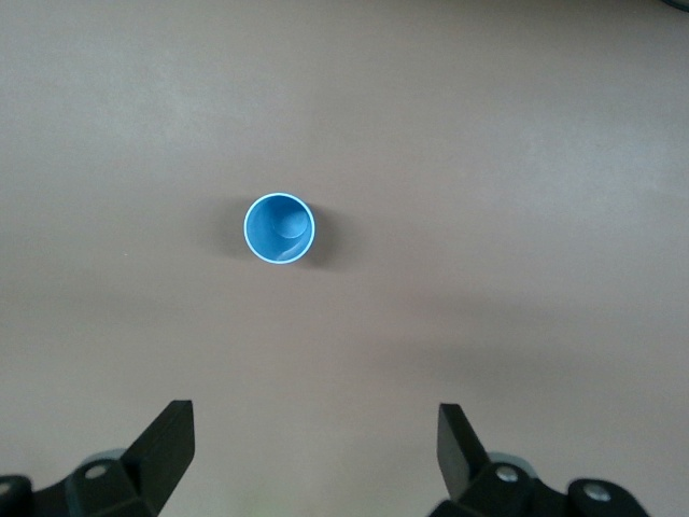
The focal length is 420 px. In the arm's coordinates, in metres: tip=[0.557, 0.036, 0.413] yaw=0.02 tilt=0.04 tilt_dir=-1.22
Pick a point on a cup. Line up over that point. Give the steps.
Cup: at (279, 228)
Going straight down, the gripper lands at: (332, 256)
Offset right in the picture: about -0.071 m
Offset up in the picture: about 0.040 m
Picture right, in the arm's axes = (cos(yaw), sin(yaw)) = (cos(0.02), sin(0.02)) = (1.000, 0.020)
Picture up, in the arm's axes = (-sin(yaw), cos(yaw)) = (-0.020, 1.000)
Move = offset right * picture right + offset up * picture up = -0.071 * (1.000, 0.020) + 0.040 * (-0.020, 1.000) = (-0.072, 0.039) m
Goal = tip + move = (0.557, 0.036) + (-0.072, 0.039) = (0.485, 0.075) m
Length of the move = sqrt((-0.072)^2 + 0.039^2) = 0.082 m
Already lined up (within 0.02 m)? 0.082 >= 0.02, so no
